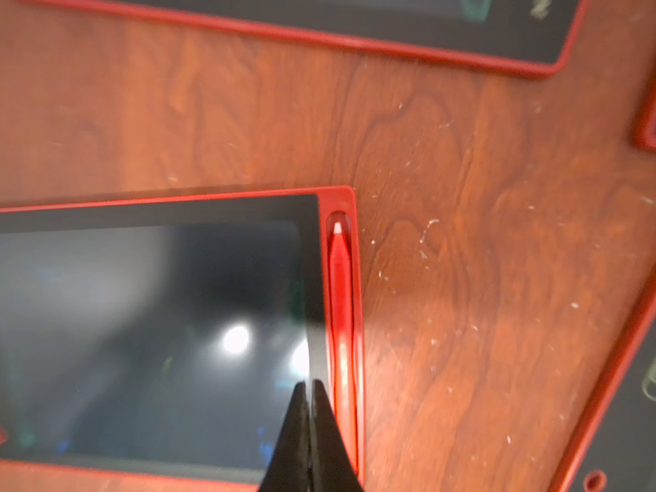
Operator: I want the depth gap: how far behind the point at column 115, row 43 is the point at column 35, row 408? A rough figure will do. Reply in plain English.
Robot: Close to 4cm.
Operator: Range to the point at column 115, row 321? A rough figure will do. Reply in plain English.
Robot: That's 13cm.
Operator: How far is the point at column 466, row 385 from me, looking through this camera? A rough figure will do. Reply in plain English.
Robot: The point at column 466, row 385 sits about 13cm away.
